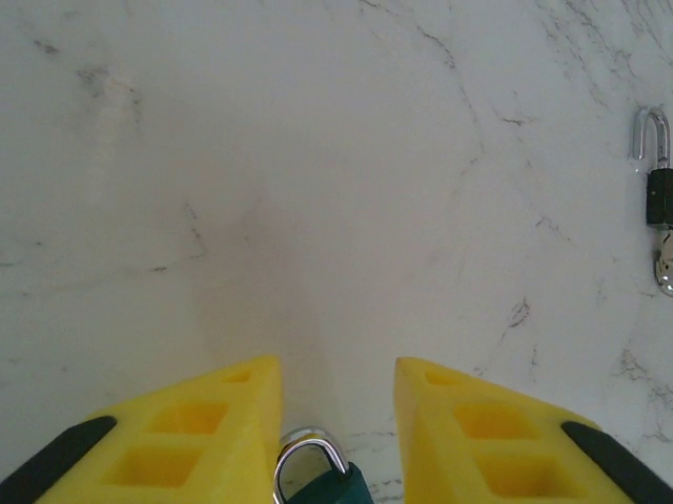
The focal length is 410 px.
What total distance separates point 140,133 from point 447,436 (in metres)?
0.082

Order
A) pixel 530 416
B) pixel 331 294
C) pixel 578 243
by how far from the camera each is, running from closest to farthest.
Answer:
pixel 530 416
pixel 331 294
pixel 578 243

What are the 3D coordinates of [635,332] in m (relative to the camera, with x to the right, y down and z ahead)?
(0.147, 0.040, 0.199)

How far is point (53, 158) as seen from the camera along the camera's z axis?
78 mm

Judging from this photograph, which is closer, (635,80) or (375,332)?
(375,332)

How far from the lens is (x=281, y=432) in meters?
0.101

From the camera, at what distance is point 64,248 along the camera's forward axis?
0.079 m

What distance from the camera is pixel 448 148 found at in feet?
0.437

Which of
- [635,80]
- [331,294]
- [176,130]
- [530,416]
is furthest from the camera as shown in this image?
[635,80]

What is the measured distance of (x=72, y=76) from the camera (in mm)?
80

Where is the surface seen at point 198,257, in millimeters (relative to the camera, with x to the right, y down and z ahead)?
(-31, 2, 92)

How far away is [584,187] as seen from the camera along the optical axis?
175 mm

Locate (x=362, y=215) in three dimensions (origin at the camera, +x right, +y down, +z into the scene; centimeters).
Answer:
(0.8, -1.0, 11.5)

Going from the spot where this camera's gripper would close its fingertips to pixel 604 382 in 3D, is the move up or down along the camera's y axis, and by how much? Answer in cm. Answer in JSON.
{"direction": "down", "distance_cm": 3.0}

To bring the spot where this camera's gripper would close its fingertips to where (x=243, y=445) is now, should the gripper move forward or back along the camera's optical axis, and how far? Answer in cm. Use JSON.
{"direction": "back", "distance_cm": 3.2}

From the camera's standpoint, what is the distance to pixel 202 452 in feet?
0.185

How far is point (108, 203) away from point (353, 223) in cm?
6.0

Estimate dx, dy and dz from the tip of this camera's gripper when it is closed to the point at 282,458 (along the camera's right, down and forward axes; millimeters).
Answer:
(-13, 19, 0)

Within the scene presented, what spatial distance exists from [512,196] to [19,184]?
5.68 inches

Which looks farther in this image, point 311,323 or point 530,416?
point 311,323

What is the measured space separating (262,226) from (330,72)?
0.046m

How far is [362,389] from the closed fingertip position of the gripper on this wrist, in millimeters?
22

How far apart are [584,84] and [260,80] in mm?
151

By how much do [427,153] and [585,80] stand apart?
0.339 feet

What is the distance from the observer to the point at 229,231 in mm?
96

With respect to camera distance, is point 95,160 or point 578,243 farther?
point 578,243

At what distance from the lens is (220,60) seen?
9.5cm
